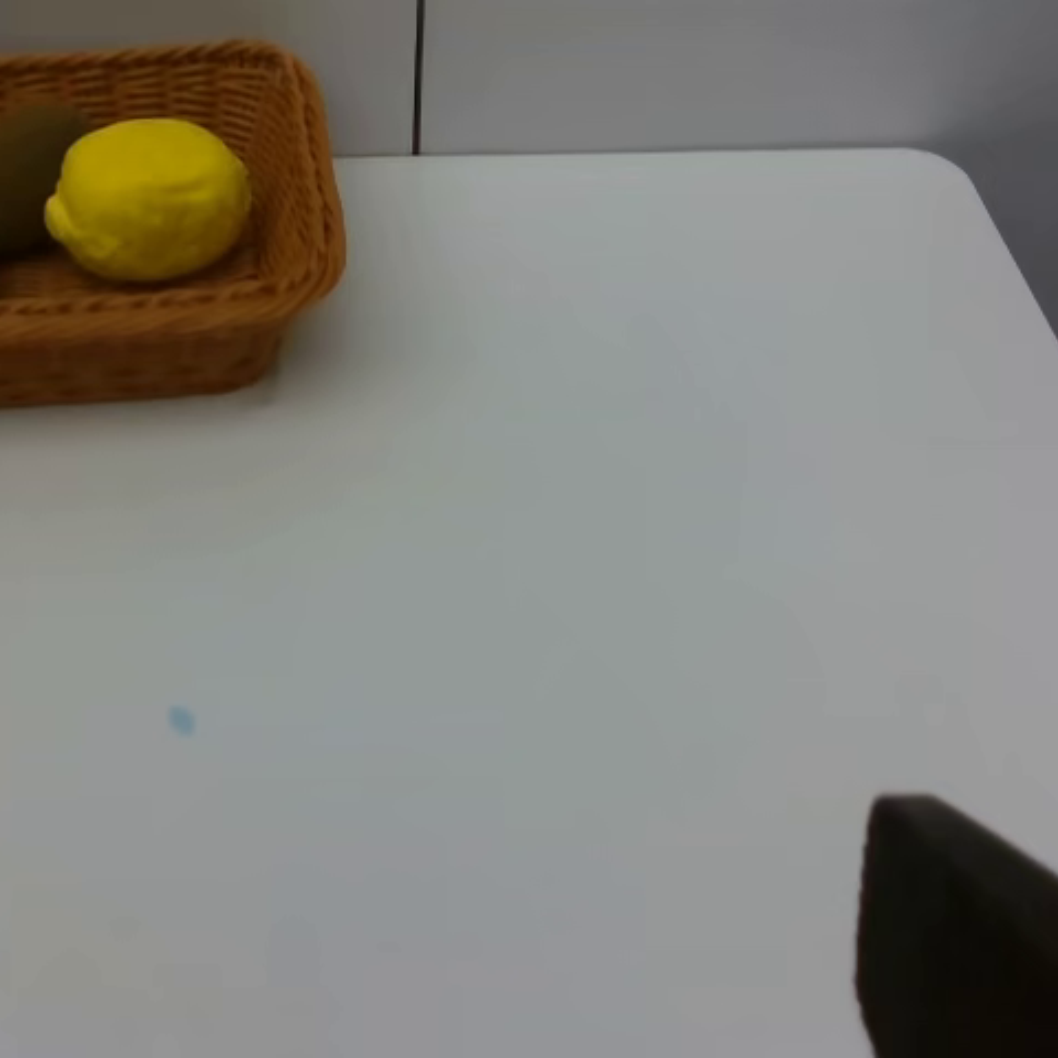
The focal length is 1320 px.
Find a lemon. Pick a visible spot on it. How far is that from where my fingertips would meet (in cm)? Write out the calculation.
Where the fingertips would meet: pixel (412, 880), depth: about 12.0 cm
Lemon: pixel (150, 203), depth: about 54.0 cm
Forward = object depth - fingertip depth = 54.0 - 12.0 = 42.0 cm
Right of the fingertips: about -8.9 cm
Down from the fingertips: about -16.7 cm
Straight-line distance = sqrt(forward^2 + right^2 + down^2) = sqrt(42.0^2 + (-8.9)^2 + (-16.7)^2) = 46.1 cm
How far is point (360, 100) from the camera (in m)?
0.64
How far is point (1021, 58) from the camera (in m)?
0.64
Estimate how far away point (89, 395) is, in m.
0.54
